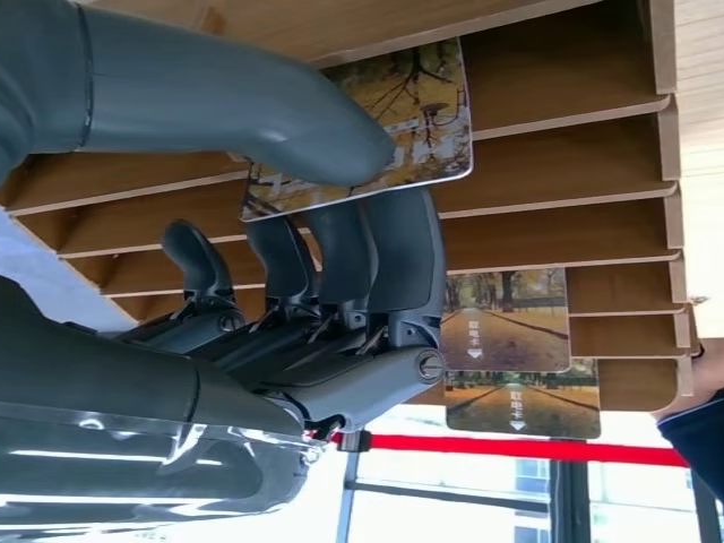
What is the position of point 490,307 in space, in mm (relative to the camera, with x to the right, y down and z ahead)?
(60, 17, 237)

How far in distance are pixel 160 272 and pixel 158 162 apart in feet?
0.224

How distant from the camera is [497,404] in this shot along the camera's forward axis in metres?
0.279

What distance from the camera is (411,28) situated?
13.9 centimetres

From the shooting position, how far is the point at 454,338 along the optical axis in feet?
0.788

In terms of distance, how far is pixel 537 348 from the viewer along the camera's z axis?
0.232m

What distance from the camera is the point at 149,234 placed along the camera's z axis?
220 mm

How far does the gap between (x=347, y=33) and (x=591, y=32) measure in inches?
3.24

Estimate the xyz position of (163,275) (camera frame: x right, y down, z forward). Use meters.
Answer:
(-0.096, 0.002, 0.243)

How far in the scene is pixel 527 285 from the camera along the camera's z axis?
233 millimetres

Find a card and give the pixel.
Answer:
[428, 111]

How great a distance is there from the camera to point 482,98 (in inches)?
6.50

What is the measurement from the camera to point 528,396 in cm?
27.7
